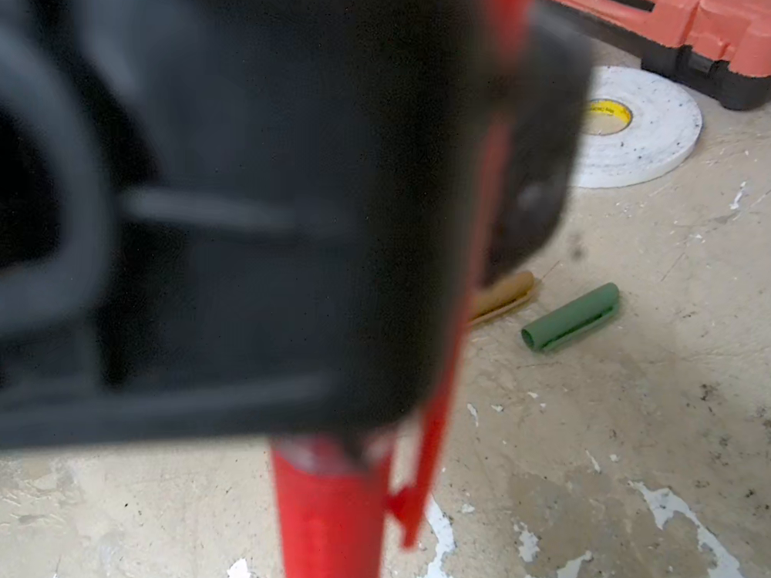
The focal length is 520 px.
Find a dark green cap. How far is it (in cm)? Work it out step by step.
Position in the image: (571, 318)
Edges: (526, 345), (620, 296)
Apparent size = √((620 - 526)² + (345 - 296)²) = 106 px
Actual size ≈ 5.8 cm
Depth = focal length × actual size / apparent size = 520 × 5.8 / 106 = 28.5 cm
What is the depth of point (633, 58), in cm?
41.1
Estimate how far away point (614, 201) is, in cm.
33.5
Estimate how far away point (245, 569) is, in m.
0.25
